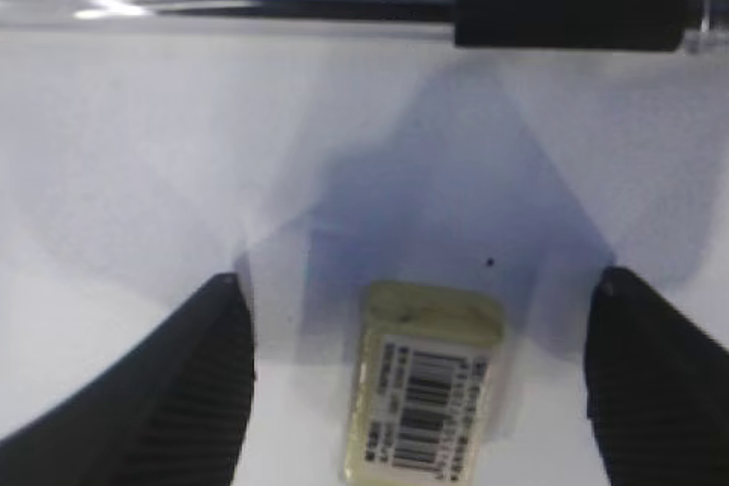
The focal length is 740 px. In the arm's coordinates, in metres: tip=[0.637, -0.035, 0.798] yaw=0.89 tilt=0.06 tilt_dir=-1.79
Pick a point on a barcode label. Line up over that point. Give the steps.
Barcode label: at (424, 389)
Spot straight below the gripper: (415, 291)
Error right in the image ≈ 0.002 m
Error up in the image ≈ -0.009 m
Image right, in the arm's axes = (cos(yaw), sin(yaw)) = (cos(0.89), sin(0.89)) = (0.629, 0.777)
Image up, in the arm's axes = (-sin(yaw), cos(yaw)) = (-0.777, 0.629)
Move = error right · image right + error up · image up = 0.002 · (0.629, 0.777) + (-0.009) · (-0.777, 0.629) = (0.008, -0.004) m
Target = tip + move = (0.637, -0.035) + (0.008, -0.004) = (0.645, -0.039) m
Length of the move = √(0.008² + (-0.004)²) = 0.009 m
Lined up already (within 0.02 m)? 0.009 < 0.02, so yes
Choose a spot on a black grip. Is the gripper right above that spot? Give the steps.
Black grip: at (570, 9)
Spot straight below the gripper: (415, 291)
Error right in the image ≈ 0.020 m
Error up in the image ≈ 0.048 m
Image right, in the arm's axes = (cos(yaw), sin(yaw)) = (cos(0.89), sin(0.89)) = (0.629, 0.777)
Image up, in the arm's axes = (-sin(yaw), cos(yaw)) = (-0.777, 0.629)
Move = error right · image right + error up · image up = 0.020 · (0.629, 0.777) + 0.048 · (-0.777, 0.629) = (-0.025, 0.046) m
Target = tip + move = (0.637, -0.035) + (-0.025, 0.046) = (0.612, 0.011) m
Length of the move = √((-0.025)² + 0.046²) = 0.052 m
Lined up (within 0.02 m)? 0.052 ≥ 0.02, so no
